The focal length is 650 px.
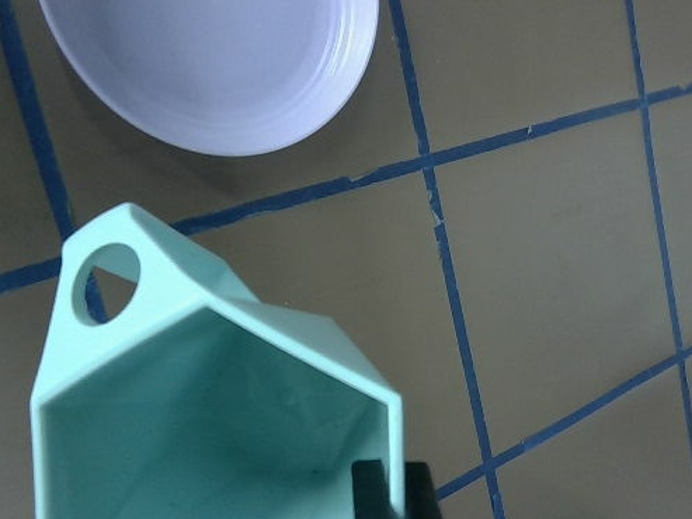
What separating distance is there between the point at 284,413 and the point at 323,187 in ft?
0.713

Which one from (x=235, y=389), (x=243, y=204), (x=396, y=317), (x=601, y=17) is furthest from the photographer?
(x=601, y=17)

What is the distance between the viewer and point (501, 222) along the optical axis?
0.503m

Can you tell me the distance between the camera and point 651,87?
1.909 ft

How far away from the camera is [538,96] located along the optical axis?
51.5cm

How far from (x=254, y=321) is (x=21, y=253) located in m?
0.241

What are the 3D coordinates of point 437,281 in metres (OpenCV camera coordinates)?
(0.066, 0.016, 0.475)

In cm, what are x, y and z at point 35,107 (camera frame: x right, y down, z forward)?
(-16.3, -8.0, 34.1)

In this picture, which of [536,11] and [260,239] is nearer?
[260,239]

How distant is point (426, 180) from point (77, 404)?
13.34 inches

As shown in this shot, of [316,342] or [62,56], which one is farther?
[62,56]

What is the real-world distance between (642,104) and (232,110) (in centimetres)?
38.1

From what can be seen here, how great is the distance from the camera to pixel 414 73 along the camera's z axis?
0.458 metres

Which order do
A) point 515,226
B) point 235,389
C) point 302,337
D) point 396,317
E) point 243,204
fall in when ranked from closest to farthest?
1. point 302,337
2. point 235,389
3. point 243,204
4. point 396,317
5. point 515,226

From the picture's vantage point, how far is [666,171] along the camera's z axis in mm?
596

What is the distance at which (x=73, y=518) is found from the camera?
159 millimetres

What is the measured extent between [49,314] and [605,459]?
47.1cm

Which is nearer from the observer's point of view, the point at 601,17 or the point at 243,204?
the point at 243,204

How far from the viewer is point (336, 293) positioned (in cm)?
43.5

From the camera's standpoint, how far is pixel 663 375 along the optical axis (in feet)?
1.990

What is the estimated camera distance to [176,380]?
0.210 meters

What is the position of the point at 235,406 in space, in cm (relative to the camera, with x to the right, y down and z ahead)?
(-4.0, 5.4, 23.6)

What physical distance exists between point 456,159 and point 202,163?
0.191 meters
